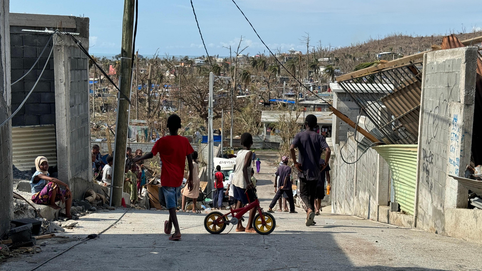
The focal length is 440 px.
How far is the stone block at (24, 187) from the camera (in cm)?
800.8
